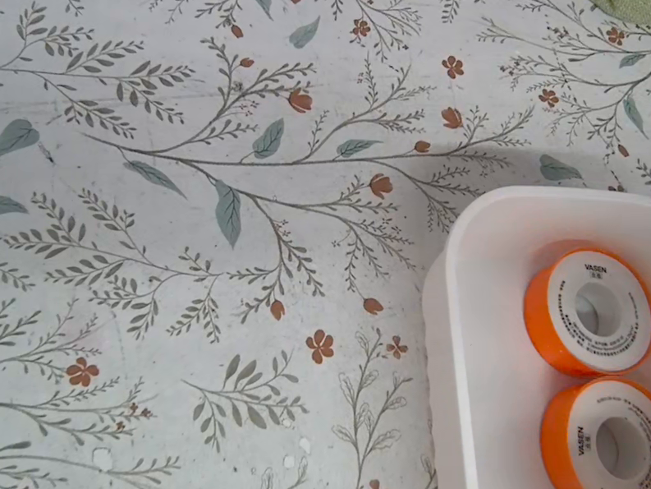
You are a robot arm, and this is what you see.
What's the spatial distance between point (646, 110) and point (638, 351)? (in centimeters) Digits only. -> 18.2
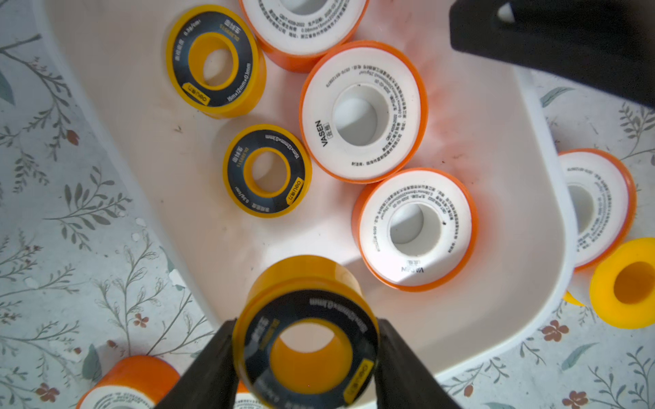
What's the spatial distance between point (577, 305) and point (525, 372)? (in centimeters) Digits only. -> 6.1
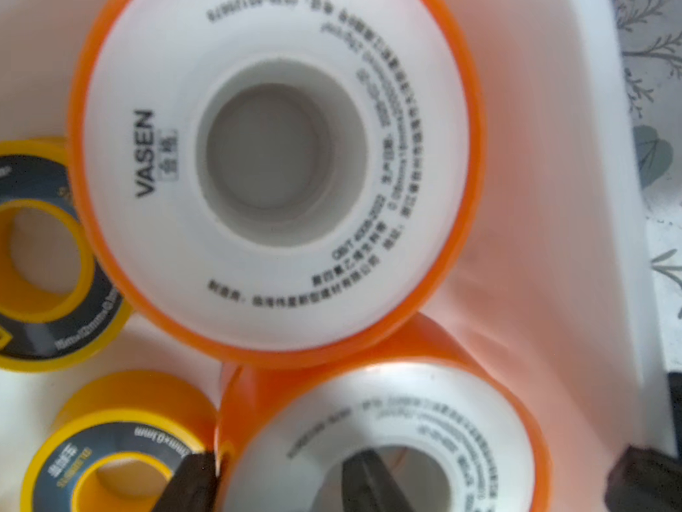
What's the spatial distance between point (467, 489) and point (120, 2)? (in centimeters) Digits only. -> 9.8
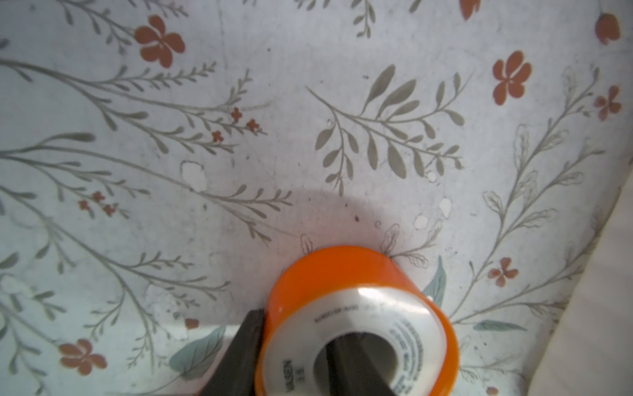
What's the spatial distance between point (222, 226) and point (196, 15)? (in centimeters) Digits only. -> 6.9
